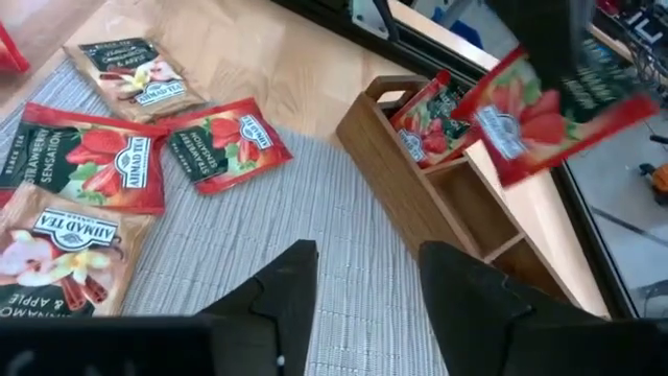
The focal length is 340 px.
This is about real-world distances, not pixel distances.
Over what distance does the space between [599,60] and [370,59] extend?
0.912 feet

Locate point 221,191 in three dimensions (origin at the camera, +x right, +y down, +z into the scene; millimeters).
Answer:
(-77, 1, 224)

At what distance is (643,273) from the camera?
2.219 metres

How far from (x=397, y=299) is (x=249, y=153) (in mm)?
149

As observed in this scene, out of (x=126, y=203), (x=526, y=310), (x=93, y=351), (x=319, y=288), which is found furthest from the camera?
(x=319, y=288)

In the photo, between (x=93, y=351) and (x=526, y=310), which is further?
(x=526, y=310)

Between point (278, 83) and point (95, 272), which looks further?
point (278, 83)

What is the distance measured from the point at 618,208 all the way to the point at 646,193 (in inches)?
28.20

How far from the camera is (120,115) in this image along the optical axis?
0.216m

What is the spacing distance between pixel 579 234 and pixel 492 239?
19.9cm

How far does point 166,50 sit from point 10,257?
0.593 ft

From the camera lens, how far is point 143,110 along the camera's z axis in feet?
0.733

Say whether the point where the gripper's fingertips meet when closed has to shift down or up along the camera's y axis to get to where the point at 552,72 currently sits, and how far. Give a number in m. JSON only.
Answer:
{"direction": "up", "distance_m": 0.075}

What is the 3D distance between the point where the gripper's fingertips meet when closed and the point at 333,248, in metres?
0.134

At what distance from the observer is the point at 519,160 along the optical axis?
0.183 meters

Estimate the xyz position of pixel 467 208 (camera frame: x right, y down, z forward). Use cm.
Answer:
(11.5, 1.7, 29.7)

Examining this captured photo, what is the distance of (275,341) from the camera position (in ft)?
0.189

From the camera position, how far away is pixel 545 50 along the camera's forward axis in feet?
0.521

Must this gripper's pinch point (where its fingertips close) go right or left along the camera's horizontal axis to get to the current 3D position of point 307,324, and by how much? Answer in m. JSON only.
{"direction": "left", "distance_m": 0.018}

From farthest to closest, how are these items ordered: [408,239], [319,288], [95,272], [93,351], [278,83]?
[278,83]
[408,239]
[319,288]
[95,272]
[93,351]

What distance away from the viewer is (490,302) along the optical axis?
0.066 m

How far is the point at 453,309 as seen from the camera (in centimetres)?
8.1

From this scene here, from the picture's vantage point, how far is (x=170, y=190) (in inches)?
8.18

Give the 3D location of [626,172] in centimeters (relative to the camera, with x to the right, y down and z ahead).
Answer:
(263.8, -15.2, 303.2)

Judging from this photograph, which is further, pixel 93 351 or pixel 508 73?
pixel 508 73

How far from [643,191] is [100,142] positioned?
3.992 meters

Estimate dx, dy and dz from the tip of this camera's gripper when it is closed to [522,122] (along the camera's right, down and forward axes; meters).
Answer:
(0.089, -0.054, 0.070)
